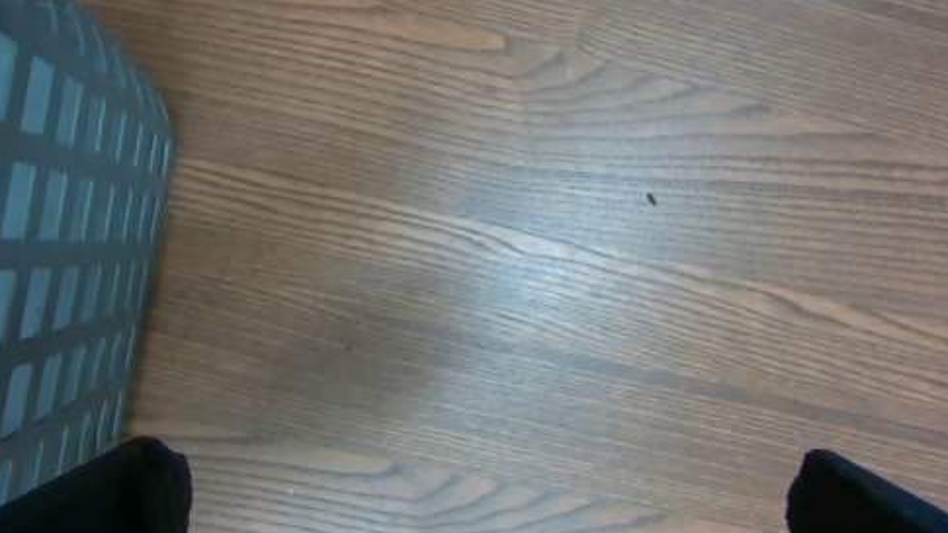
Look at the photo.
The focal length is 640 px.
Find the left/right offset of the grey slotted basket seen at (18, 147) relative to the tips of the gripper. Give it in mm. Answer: That's 155 mm to the left.
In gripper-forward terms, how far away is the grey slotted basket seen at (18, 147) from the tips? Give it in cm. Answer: 13.3 cm more.
